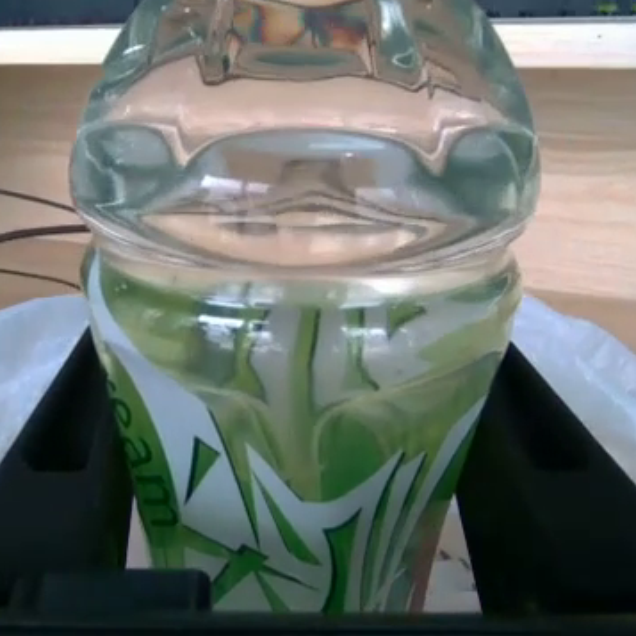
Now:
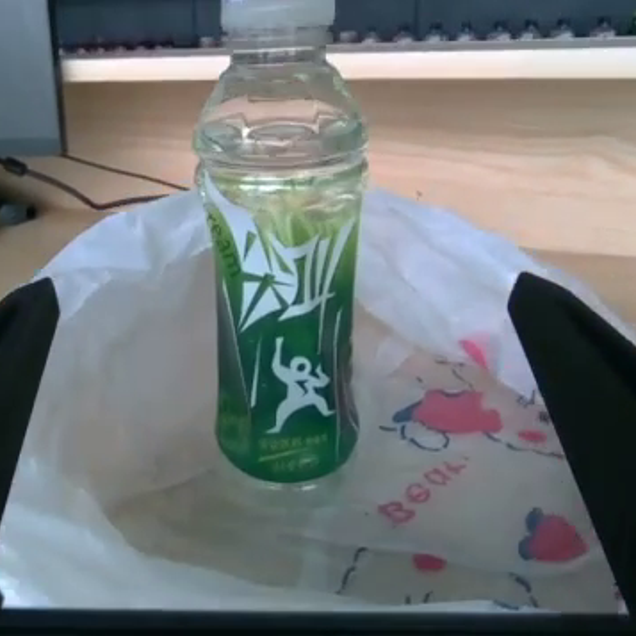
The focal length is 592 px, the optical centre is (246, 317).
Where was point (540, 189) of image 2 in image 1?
[573, 217]
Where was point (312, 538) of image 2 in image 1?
out of view
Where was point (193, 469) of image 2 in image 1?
out of view
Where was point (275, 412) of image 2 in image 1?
out of view
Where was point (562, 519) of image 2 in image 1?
out of view
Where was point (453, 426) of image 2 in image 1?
out of view
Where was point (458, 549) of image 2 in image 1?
out of view
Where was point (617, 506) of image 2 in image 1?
on the gripper
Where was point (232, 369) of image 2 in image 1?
out of view
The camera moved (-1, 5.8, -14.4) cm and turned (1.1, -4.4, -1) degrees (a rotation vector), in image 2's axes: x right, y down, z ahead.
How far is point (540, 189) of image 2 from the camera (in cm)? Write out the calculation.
In image 1: (573, 217)
Lens distortion: small
With the camera's turn undone = (573, 217) rotated by (-1.1, 4.4, 1) degrees = (636, 231)
Shift in x = 636 - 540 = 96 px
Pixels from centre = 636 - 246 = 390 px
Depth = (focal length * move right - pixels from centre * move ahead) / shift = (592 * (-1) - 390 * (-14.4)) / 96 = (-592 - (-5616)) / 96 = 5024 / 96 = 52.3 cm
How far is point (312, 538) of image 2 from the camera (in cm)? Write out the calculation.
In image 1: out of view, so can't triangulate
Depth ~ 26.7 cm
